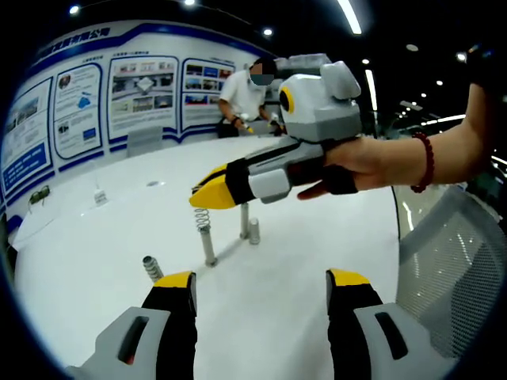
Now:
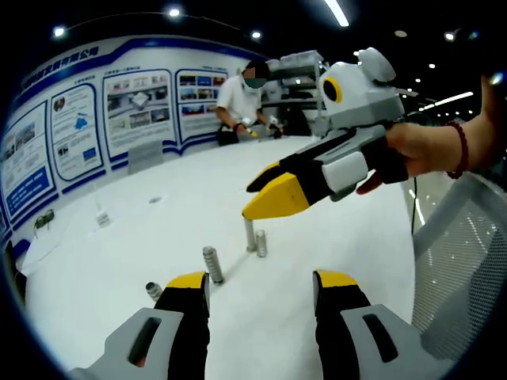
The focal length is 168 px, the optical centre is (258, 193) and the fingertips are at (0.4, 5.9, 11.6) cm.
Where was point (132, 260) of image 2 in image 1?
[127, 237]
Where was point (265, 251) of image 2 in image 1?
[258, 239]
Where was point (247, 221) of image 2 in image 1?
[243, 209]
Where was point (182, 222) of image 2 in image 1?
[178, 206]
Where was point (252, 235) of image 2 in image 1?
[246, 223]
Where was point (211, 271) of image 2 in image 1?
[205, 252]
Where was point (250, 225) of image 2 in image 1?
[246, 213]
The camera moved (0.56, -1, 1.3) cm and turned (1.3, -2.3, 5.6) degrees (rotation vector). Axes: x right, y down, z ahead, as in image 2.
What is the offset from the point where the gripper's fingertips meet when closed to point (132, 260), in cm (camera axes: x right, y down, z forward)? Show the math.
Same point in image 1: (127, 237)
Lens distortion: too large to triangulate
Estimated depth: about 21.4 cm
Right of the camera: about -21.7 cm
Down from the camera: about 11.4 cm
Offset = (right, down, depth) - fingertips = (-21.7, 11.4, 21.4) - (0.4, 5.9, 11.6) = (-22.1, 5.5, 9.8) cm
Between the fingers? no
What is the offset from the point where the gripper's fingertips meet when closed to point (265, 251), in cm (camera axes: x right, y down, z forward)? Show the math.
Same point in image 1: (258, 239)
Lens distortion: small
Without the rotation = (258, 239) rotated by (-1.3, 2.3, -5.6) degrees = (269, 243)
Disparity in y = 243 - 251 = -8 px, too small to triangulate
Estimated depth: about 23.2 cm
Right of the camera: about 1.1 cm
Down from the camera: about 8.4 cm
Offset = (right, down, depth) - fingertips = (1.1, 8.4, 23.2) - (0.4, 5.9, 11.6) = (0.7, 2.5, 11.6) cm
Between the fingers? no
